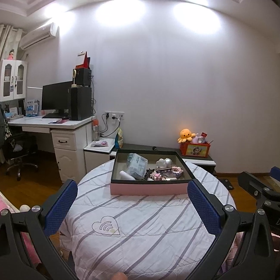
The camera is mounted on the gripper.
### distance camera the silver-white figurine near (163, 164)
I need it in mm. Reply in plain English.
Relative to the camera, the silver-white figurine near (163, 164) sits at a depth of 516 mm.

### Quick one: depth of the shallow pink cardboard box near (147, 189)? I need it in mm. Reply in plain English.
In this image, the depth of the shallow pink cardboard box near (147, 189) is roughly 388 mm.

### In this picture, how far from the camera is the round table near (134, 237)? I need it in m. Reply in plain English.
From where the picture was taken, the round table near (134, 237) is about 0.244 m away.

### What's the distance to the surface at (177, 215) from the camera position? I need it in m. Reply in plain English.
The surface at (177, 215) appears at a camera distance of 0.316 m.

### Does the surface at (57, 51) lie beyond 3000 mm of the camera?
No

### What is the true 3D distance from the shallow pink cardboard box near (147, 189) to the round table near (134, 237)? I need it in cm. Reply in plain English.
Straight-line distance, the shallow pink cardboard box near (147, 189) to the round table near (134, 237): 16.3 cm.

